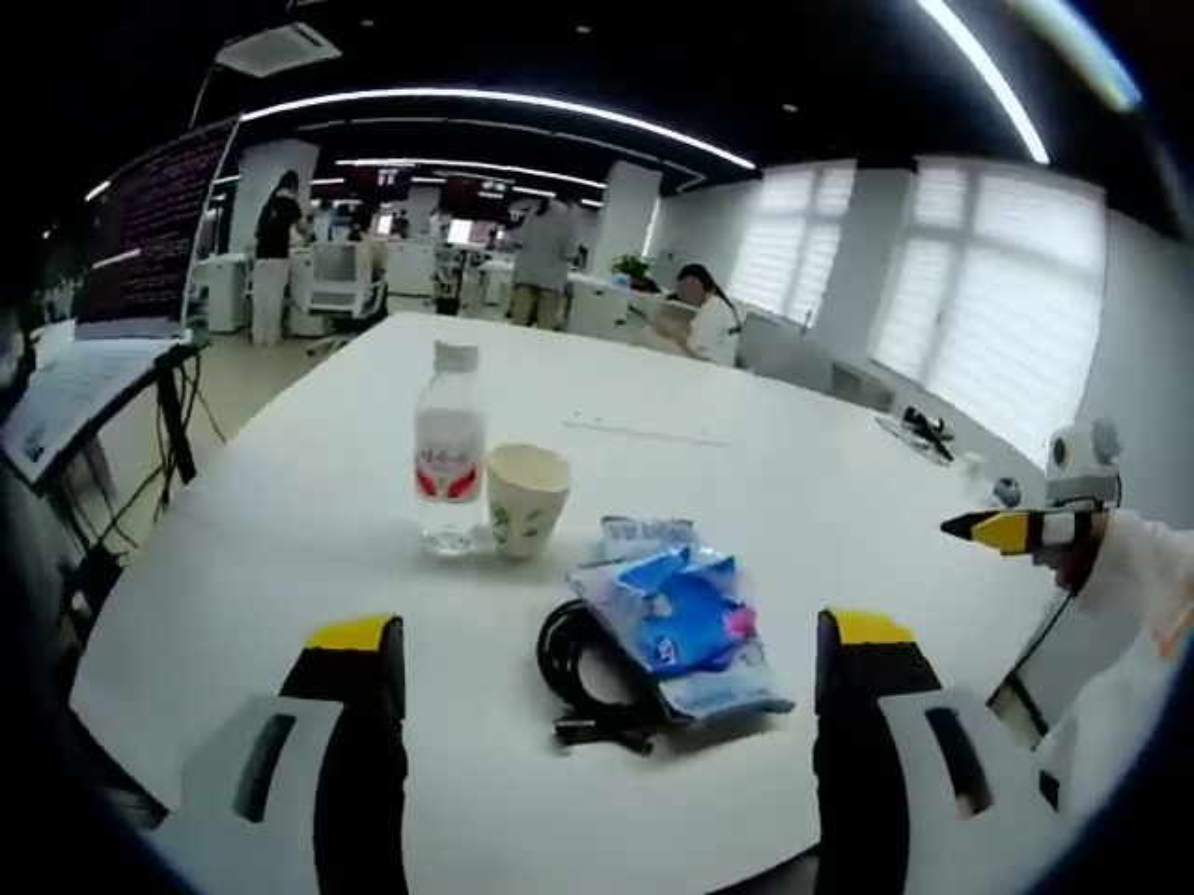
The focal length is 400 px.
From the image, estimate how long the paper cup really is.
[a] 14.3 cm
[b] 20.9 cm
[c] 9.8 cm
[c]
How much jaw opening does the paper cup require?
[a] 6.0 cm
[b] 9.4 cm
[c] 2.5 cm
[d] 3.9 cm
[a]
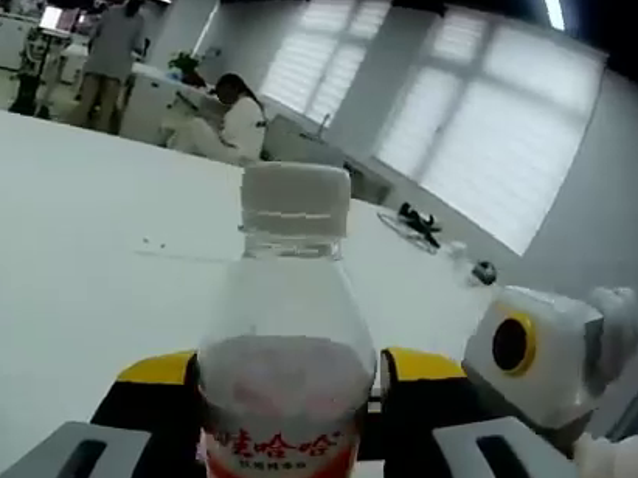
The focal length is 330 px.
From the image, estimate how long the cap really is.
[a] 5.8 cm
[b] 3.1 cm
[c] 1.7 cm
[b]
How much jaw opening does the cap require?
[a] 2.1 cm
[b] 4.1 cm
[a]
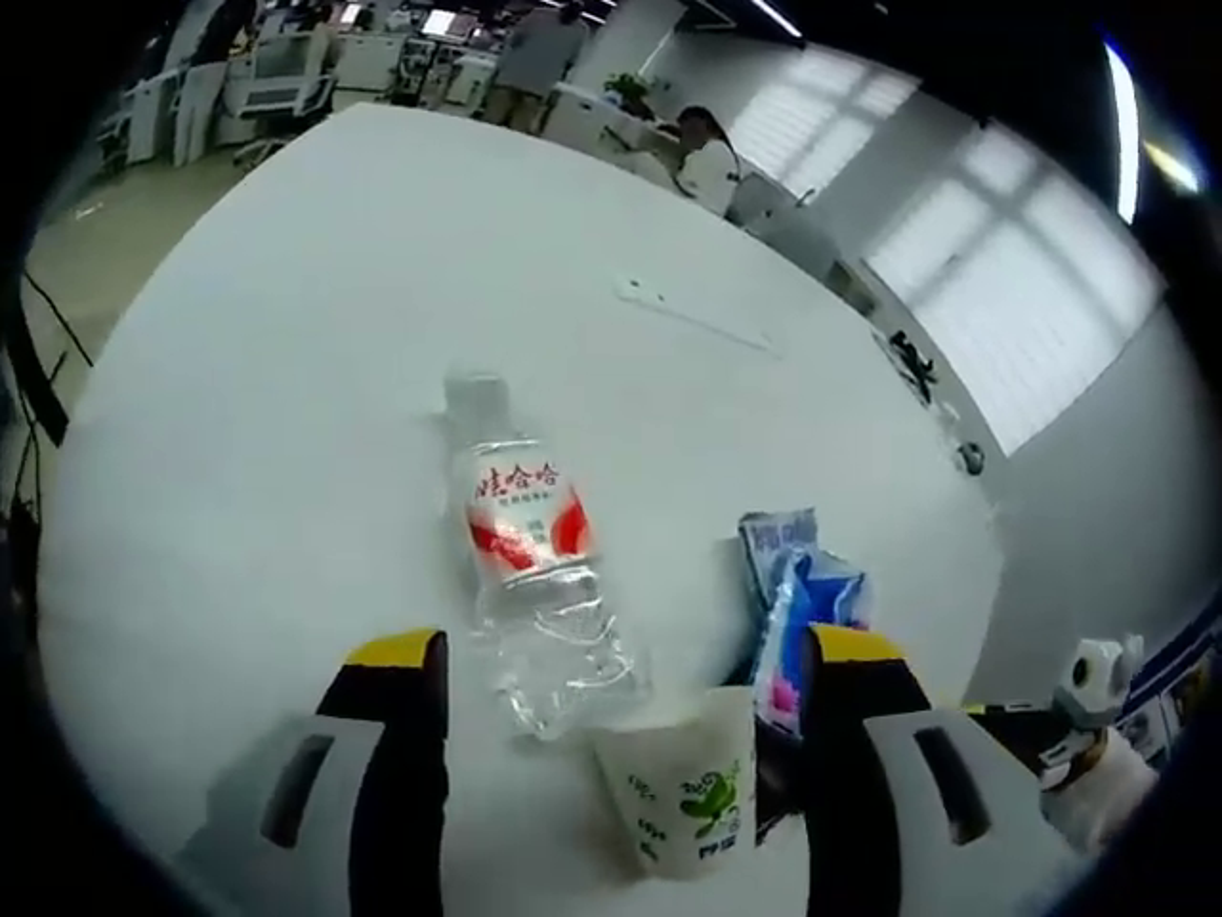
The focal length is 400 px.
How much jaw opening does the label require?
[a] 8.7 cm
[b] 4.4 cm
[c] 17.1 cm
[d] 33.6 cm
[b]
